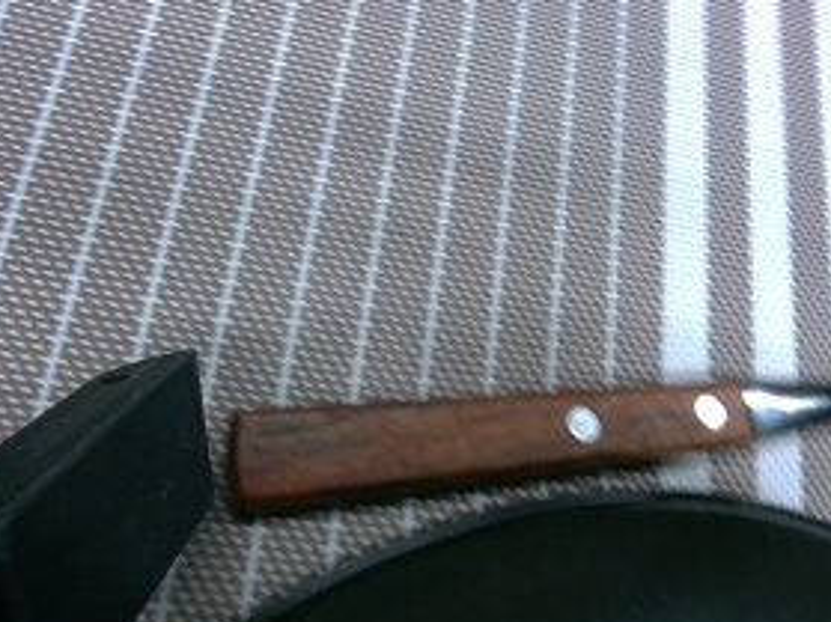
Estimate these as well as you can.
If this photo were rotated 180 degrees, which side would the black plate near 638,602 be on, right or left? left
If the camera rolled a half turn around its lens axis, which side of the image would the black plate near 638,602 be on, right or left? left
